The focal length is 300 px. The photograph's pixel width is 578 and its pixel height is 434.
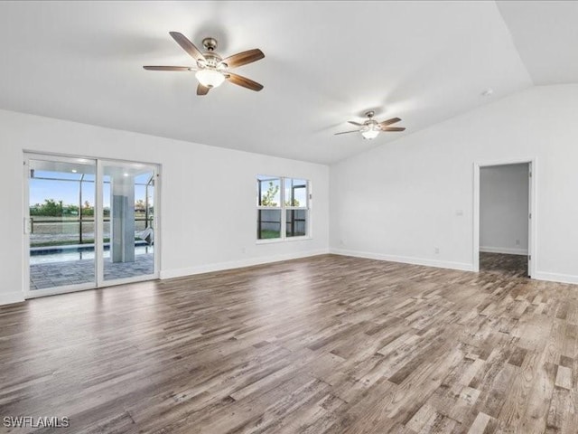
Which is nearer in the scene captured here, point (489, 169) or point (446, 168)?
point (446, 168)

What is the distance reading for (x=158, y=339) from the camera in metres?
2.87

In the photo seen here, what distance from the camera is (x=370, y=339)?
2865 mm

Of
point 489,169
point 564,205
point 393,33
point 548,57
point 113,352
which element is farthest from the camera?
point 489,169

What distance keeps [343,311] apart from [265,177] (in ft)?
14.2

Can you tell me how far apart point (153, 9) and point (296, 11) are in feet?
4.22

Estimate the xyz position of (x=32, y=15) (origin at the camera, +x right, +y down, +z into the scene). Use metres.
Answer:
(-2.17, -1.70, 2.52)

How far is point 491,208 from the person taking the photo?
28.1ft

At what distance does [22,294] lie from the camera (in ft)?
13.4

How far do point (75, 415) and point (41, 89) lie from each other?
142 inches

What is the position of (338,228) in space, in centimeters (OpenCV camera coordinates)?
(139, 32, 838)

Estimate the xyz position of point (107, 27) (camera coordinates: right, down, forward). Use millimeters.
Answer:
(-1656, -1722, 2709)

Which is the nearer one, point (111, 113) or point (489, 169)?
point (111, 113)

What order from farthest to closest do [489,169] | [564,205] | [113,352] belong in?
[489,169]
[564,205]
[113,352]

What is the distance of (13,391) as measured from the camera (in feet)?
6.75

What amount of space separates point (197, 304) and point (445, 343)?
2.92 m

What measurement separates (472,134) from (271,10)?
5.08 metres

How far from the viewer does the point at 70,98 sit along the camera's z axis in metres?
3.79

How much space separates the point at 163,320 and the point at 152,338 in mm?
486

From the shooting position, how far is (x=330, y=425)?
1.73 metres

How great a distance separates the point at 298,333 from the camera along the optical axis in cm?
302

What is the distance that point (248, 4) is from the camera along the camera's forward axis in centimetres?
265

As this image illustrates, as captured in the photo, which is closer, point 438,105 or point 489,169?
point 438,105
